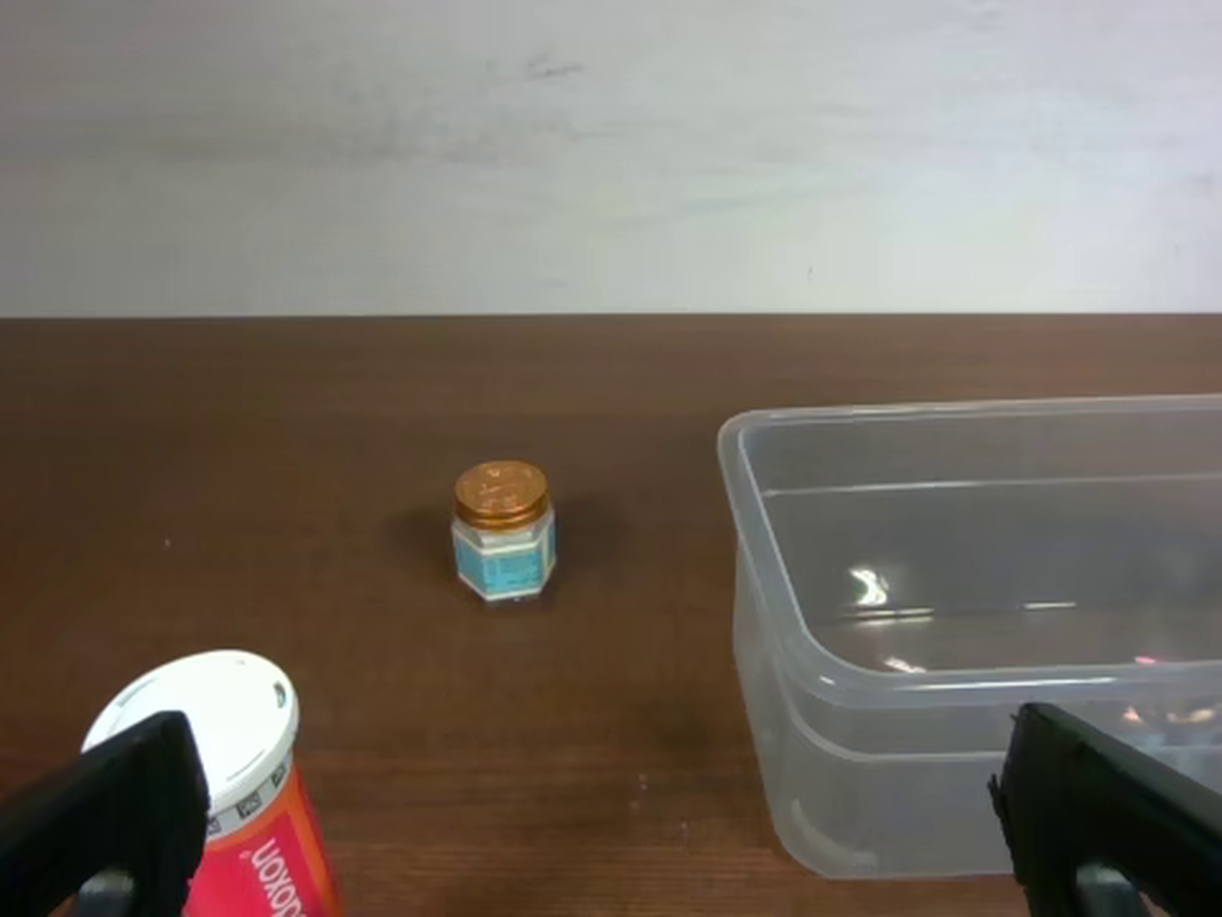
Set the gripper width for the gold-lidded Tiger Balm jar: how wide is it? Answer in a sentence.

It's about 4.1 centimetres across.

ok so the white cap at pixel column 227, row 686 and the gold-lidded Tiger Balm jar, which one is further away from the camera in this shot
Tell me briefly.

Probably the gold-lidded Tiger Balm jar.

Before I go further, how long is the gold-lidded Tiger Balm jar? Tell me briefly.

Probably 5.9 centimetres.

